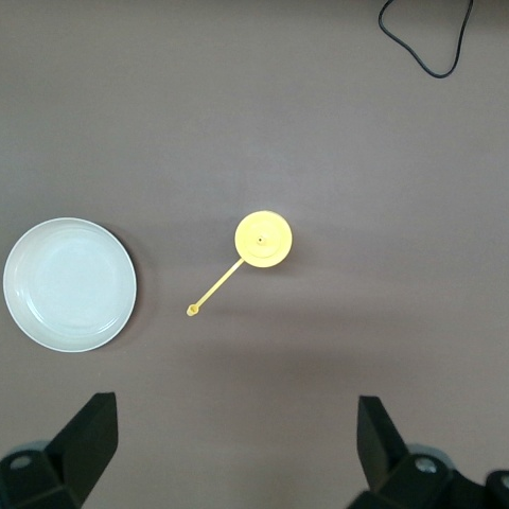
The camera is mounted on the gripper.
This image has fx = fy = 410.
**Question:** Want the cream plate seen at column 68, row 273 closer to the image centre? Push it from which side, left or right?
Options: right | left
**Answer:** left

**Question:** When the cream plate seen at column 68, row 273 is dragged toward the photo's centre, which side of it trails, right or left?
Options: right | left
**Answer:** left

